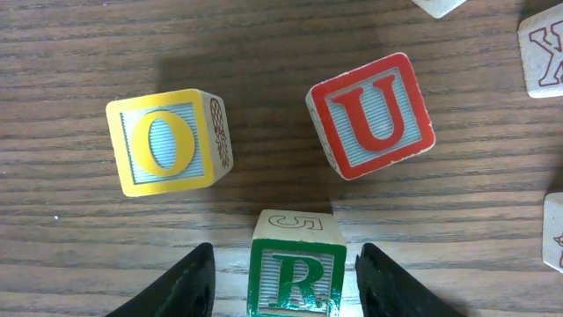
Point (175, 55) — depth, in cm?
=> About 11.1 cm.
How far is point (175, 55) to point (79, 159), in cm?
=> About 5.9 cm.
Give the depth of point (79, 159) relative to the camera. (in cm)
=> About 11.7 cm.
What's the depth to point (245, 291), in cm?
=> About 12.2 cm.
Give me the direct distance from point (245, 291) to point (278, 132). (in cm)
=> About 6.9 cm.
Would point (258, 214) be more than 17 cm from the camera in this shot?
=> No.
